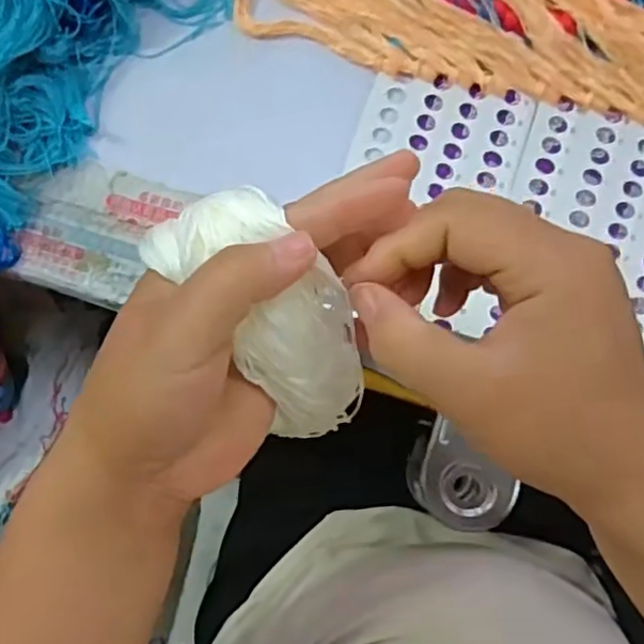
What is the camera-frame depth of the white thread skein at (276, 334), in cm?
25.1
